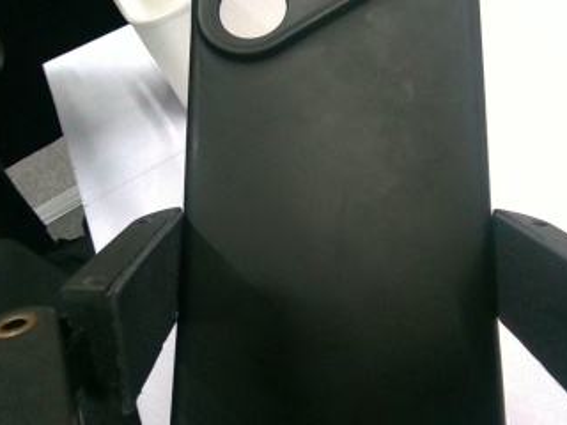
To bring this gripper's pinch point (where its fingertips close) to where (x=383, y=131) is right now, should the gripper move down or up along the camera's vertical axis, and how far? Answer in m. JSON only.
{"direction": "up", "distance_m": 0.024}

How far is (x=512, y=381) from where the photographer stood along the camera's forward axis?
0.176m

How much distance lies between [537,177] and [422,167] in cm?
19.8

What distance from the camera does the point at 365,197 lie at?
0.080 m

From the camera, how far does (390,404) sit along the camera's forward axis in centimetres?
7.8

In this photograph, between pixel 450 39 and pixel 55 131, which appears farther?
pixel 55 131

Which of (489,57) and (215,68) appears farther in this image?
(489,57)

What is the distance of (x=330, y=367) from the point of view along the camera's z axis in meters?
0.078

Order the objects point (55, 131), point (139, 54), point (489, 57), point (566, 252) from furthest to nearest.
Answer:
point (55, 131) > point (139, 54) > point (489, 57) > point (566, 252)

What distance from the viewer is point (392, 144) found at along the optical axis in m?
0.081

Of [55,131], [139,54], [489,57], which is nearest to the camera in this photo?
[489,57]

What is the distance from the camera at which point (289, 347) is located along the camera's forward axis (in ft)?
0.257

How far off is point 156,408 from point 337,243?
18.3 cm

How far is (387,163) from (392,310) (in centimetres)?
3.1

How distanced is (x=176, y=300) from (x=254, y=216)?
0.024m

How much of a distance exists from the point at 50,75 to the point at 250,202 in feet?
1.560

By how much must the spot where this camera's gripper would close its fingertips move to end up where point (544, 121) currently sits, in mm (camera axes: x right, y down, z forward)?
(164, -69, 141)

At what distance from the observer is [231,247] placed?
0.080 metres

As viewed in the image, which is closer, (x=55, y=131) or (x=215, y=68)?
(x=215, y=68)

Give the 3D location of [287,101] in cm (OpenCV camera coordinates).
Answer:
(0.1, -2.4, 8.3)

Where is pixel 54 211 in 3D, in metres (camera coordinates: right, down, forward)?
(-0.850, -0.003, 1.458)

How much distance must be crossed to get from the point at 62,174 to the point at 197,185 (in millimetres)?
1719

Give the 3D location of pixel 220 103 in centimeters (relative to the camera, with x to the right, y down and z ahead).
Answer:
(-1.4, -2.4, 8.4)

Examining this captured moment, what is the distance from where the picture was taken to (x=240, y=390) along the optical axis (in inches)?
3.06

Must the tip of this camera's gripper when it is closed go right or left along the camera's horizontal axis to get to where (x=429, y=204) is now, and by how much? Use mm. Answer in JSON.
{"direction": "right", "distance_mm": 17}

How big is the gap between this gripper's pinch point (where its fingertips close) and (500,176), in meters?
0.179

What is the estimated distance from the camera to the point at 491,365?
8.0 centimetres
